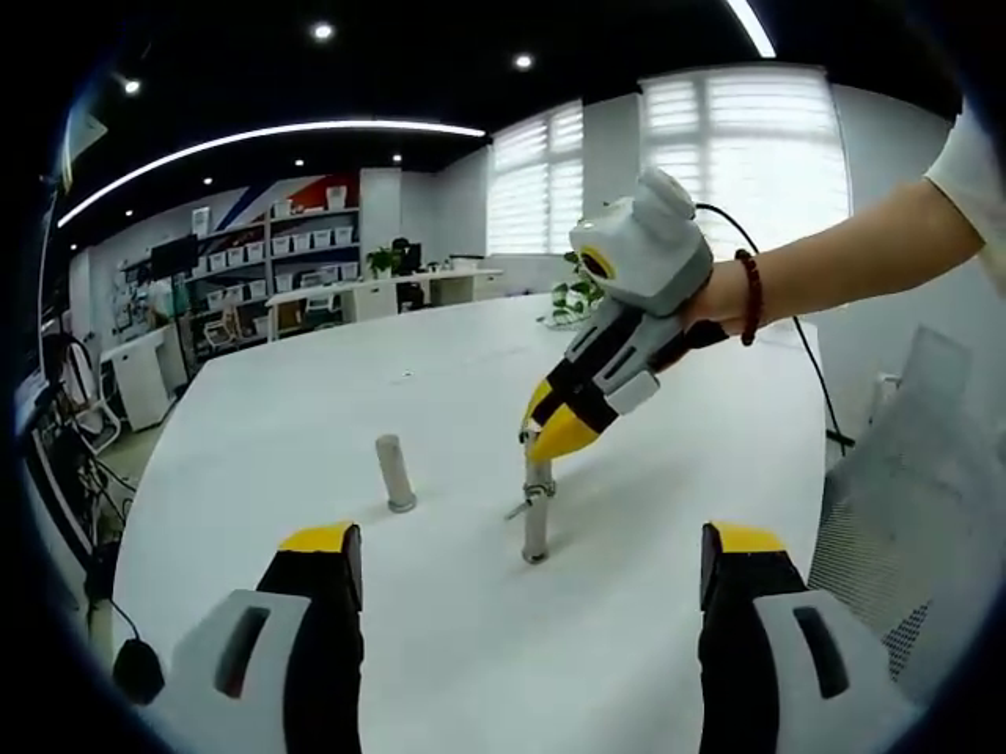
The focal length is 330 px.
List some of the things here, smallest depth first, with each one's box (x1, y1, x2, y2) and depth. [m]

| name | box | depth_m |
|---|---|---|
| white cylinder | [376, 435, 417, 512] | 0.231 |
| white desk | [115, 297, 825, 754] | 0.376 |
| white desk | [266, 269, 503, 341] | 2.676 |
| white cabinet | [346, 283, 398, 322] | 2.716 |
| white window blind | [487, 102, 583, 254] | 3.371 |
| white storage bin | [272, 236, 291, 256] | 3.584 |

